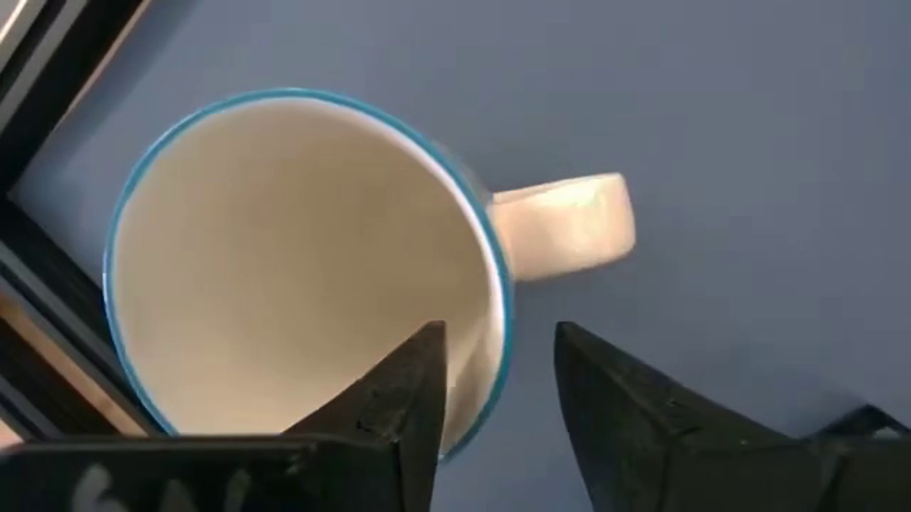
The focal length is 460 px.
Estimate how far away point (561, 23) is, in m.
0.172
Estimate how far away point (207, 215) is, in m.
0.120
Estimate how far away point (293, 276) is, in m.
0.144
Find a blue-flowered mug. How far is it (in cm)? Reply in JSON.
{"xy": [232, 286], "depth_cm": 13.0}
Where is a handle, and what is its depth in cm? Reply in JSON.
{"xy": [564, 225], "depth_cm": 10.2}
